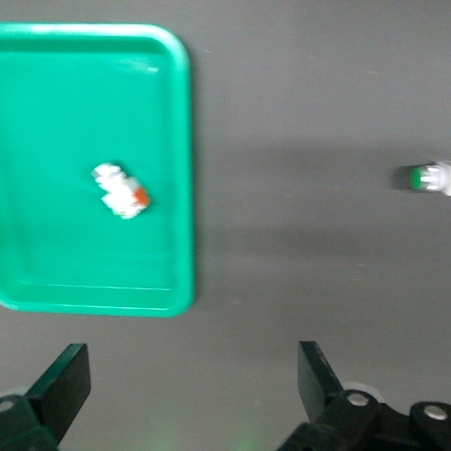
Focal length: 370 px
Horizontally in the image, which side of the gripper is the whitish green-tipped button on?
Right
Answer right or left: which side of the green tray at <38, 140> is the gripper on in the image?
Right
